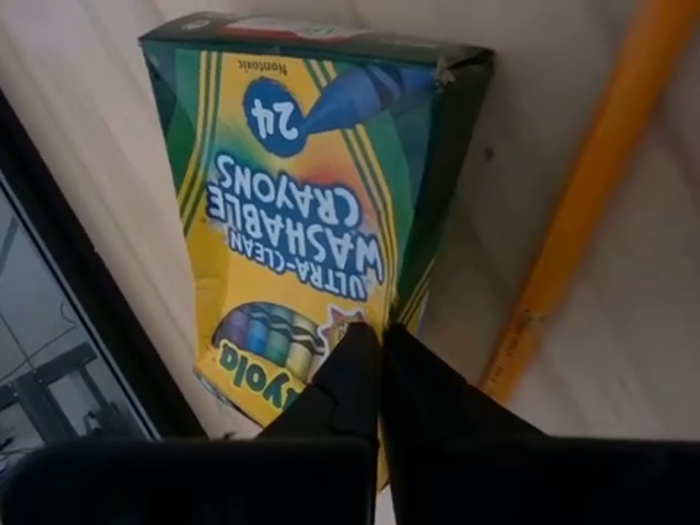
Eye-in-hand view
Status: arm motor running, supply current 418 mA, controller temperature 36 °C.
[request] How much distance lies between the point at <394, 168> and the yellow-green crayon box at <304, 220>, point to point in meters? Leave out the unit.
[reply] 0.027
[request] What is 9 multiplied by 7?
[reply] 9 multiplied by 7 is 63.
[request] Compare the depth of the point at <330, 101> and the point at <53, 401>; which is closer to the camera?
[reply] point at <330, 101>
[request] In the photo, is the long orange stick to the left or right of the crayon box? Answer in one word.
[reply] Right
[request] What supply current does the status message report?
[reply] 418 mA
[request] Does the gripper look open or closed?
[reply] It looks closed
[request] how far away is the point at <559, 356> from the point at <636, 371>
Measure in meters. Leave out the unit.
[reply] 0.013
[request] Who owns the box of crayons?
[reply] I can't tell from the photo who owns the crayons.
